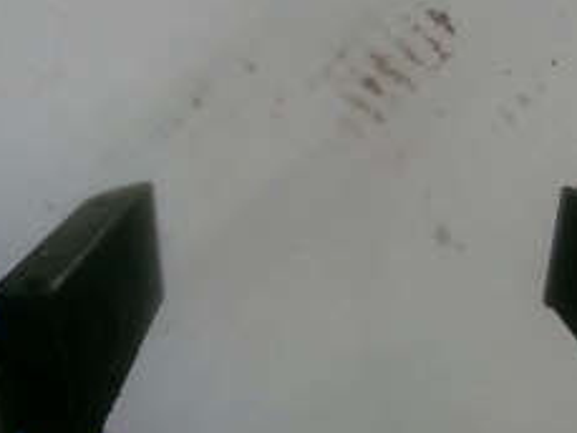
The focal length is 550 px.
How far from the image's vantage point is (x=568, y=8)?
0.250 metres

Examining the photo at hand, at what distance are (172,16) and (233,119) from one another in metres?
0.060

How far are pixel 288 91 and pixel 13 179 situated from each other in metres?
0.148

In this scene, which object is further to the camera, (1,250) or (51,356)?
(1,250)

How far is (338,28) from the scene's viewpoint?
0.261 metres

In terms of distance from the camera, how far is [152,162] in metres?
0.273

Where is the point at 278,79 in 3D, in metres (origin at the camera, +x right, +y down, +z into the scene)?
(-0.005, -0.067, 0.265)

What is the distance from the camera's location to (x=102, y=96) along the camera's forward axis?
0.274m

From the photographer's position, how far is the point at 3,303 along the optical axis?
0.223 ft

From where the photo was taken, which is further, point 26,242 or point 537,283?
point 26,242

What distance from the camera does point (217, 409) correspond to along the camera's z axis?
27.3 centimetres

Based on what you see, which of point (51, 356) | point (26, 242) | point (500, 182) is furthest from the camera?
point (26, 242)

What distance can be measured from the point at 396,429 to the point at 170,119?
18.8 cm

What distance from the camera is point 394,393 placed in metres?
0.265

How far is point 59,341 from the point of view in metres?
0.069

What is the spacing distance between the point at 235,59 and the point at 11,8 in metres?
0.121

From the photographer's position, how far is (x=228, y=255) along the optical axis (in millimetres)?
270

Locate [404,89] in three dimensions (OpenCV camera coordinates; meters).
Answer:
(0.056, -0.061, 0.259)

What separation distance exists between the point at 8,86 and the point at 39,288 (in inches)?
9.89

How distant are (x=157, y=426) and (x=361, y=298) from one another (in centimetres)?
12.1

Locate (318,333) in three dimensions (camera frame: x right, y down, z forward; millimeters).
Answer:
(15, 57, 267)

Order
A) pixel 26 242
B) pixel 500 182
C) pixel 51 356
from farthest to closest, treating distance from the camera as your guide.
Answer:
pixel 26 242, pixel 500 182, pixel 51 356
